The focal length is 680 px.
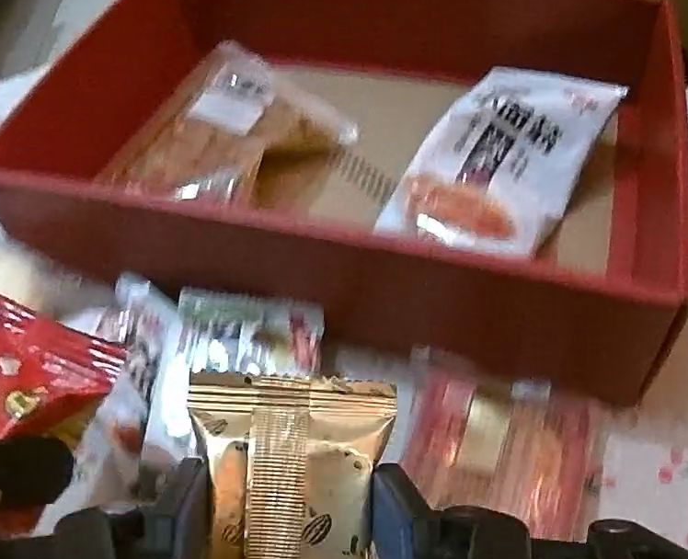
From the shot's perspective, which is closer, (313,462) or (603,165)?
(313,462)

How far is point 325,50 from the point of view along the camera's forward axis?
1.248 feet

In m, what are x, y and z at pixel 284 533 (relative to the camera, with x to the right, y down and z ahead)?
(-0.011, 0.051, 0.131)

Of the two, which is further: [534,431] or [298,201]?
[298,201]

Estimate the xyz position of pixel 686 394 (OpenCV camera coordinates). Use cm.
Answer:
(13.4, 4.3, 24.1)

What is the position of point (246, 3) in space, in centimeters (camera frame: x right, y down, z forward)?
(-5.4, -16.0, 37.0)

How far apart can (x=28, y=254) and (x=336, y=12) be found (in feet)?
0.679

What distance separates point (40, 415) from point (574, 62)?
0.300 meters

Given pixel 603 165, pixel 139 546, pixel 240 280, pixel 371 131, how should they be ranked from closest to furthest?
pixel 139 546 < pixel 240 280 < pixel 603 165 < pixel 371 131

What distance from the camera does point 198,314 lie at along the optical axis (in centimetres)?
26.0

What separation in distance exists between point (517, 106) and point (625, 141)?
0.236ft

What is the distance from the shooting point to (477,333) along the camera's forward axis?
23.2 cm

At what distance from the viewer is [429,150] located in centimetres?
29.1

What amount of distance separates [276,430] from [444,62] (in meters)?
0.274

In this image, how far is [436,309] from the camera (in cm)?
22.8

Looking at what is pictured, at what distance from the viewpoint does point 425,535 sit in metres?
0.099

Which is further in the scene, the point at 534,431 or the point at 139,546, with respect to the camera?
the point at 534,431

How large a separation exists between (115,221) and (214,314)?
53 mm

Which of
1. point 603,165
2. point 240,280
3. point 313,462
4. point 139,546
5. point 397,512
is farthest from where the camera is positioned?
point 603,165

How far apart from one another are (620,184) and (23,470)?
0.278 meters

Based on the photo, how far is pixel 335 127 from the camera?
34.2 centimetres

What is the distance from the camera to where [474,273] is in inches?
8.17

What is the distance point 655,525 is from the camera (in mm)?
212
